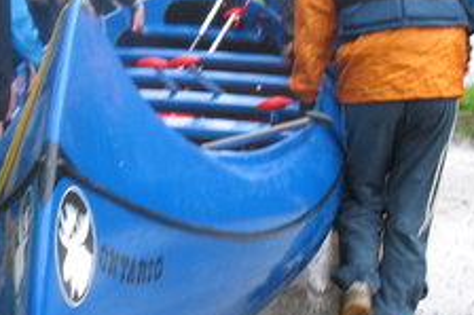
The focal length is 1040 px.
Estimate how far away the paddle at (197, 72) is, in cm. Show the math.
Opposite edges: (170, 58), (224, 93)
Physical span ~ 33.5 cm
Span in the image = sqrt((224 - 170)**2 + (93 - 58)**2) = 64 px
Distance = focal length * physical span / span in the image = 1040 * 33.5 / 64 = 544.4 cm
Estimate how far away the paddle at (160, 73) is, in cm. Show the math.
Opposite edges: (138, 58), (178, 90)
Physical span ~ 27.2 cm
Span in the image = sqrt((178 - 138)**2 + (90 - 58)**2) = 51 px
Distance = focal length * physical span / span in the image = 1040 * 27.2 / 51 = 554.7 cm
